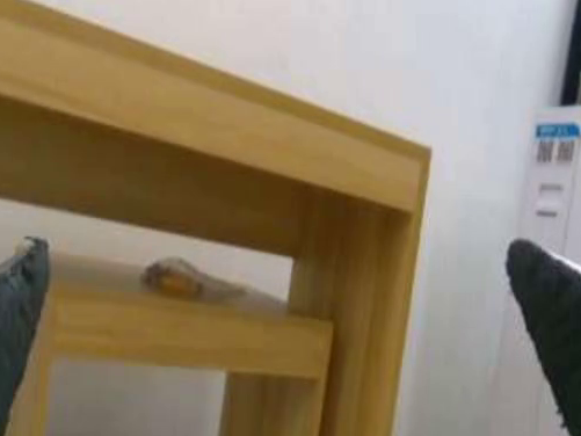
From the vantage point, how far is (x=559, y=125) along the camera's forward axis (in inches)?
68.22

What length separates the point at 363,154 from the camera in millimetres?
1045

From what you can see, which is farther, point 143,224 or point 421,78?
point 421,78

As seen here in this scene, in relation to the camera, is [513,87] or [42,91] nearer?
[42,91]

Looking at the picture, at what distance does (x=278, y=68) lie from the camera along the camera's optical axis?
69.14 inches

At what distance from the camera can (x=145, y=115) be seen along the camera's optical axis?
2.662ft

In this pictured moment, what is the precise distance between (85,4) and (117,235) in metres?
0.45

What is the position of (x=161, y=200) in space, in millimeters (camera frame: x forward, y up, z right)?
(1203, 29, -281)

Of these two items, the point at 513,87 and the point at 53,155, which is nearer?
the point at 53,155

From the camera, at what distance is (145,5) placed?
4.935 ft

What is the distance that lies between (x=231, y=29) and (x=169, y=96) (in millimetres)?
868

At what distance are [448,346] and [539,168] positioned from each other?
74.7 cm

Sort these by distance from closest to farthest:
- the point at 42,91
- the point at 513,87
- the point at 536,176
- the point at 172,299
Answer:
1. the point at 42,91
2. the point at 172,299
3. the point at 536,176
4. the point at 513,87

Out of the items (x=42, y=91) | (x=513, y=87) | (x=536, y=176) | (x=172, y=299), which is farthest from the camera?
(x=513, y=87)

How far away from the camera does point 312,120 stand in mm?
977

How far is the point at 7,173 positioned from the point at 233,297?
47.7 cm

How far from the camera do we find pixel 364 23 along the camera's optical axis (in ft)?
6.35

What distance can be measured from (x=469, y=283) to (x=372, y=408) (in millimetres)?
1314

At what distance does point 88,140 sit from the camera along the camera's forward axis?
1.10 m

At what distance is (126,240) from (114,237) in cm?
3.5

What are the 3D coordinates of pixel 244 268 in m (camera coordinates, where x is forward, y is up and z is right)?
(1.707, -0.116, -0.146)

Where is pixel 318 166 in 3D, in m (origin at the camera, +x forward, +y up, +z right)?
(0.991, 0.066, 0.045)

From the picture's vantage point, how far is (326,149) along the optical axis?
999 millimetres
